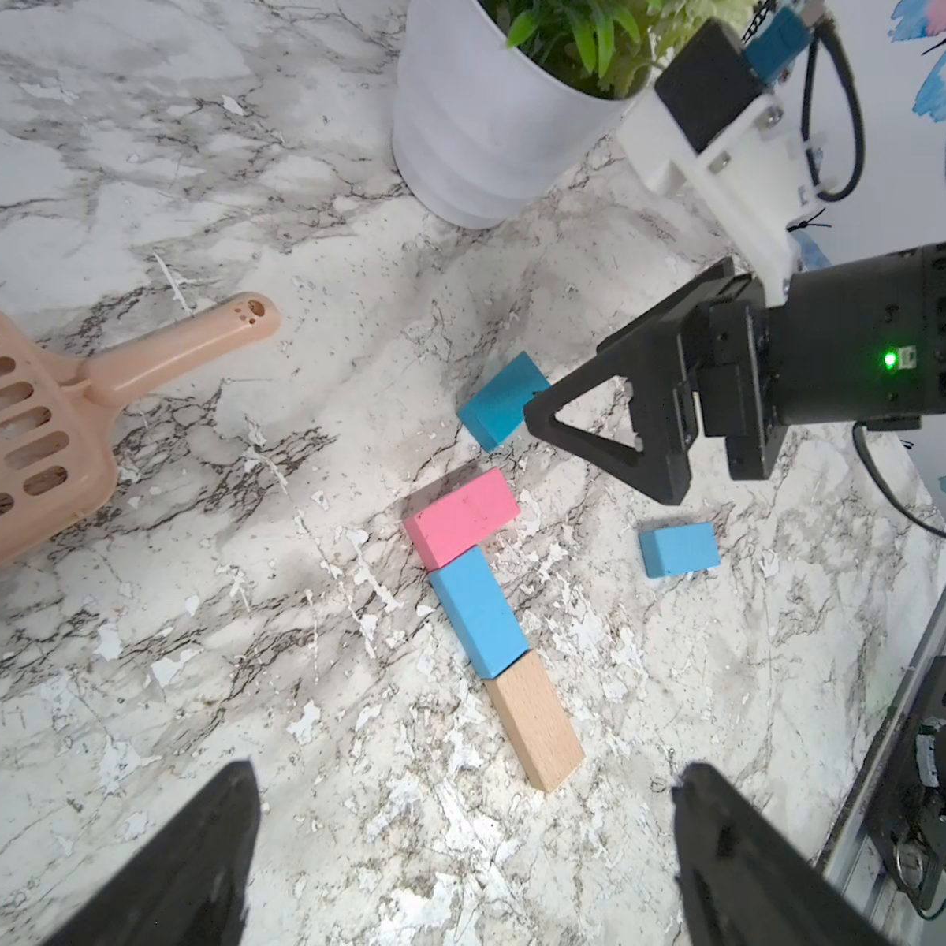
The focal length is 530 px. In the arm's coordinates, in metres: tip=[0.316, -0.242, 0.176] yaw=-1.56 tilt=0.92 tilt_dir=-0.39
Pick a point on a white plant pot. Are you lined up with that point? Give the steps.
White plant pot: at (478, 139)
Going straight down, the gripper lands at: (293, 729)
Gap right in the image ≈ 0.052 m
Gap up in the image ≈ 0.269 m
Image right, in the arm's axes = (cos(yaw), sin(yaw)) = (cos(-1.56), sin(-1.56)) = (0.011, -1.000)
Image up, in the arm's axes = (-sin(yaw), cos(yaw)) = (1.000, 0.011)
Move = gap right * image right + gap up * image up = 0.052 * (0.011, -1.000) + 0.269 * (1.000, 0.011) = (0.270, -0.049) m
Goal = tip + move = (0.316, -0.242) + (0.270, -0.049) = (0.586, -0.291) m
Distance to move = sqrt(0.270^2 + (-0.049)^2) = 0.274 m
Lined up (within 0.02 m)? 0.274 >= 0.02, so no
